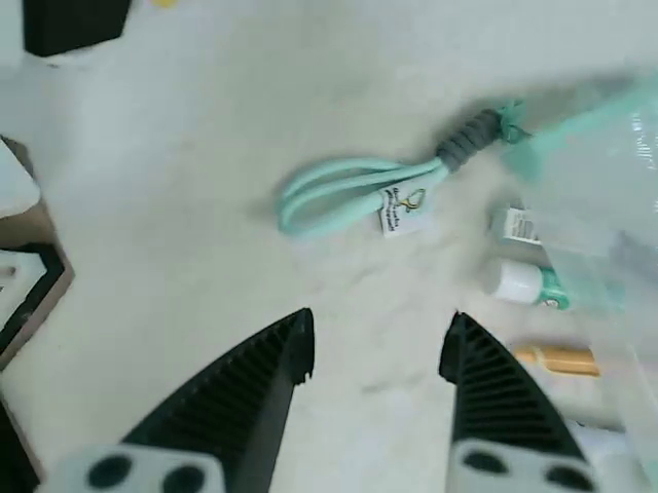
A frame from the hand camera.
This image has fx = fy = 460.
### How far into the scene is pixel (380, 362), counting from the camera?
9.7 in.

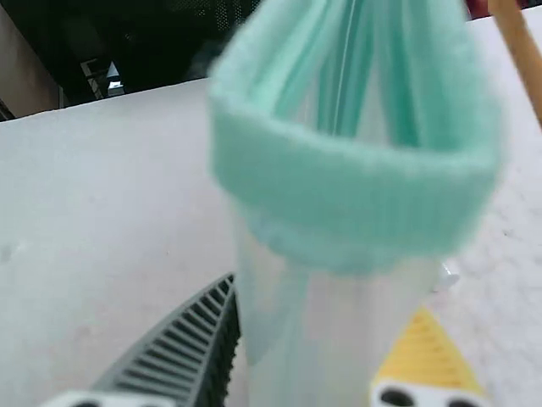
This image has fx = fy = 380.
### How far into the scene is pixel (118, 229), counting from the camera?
12.2 in.

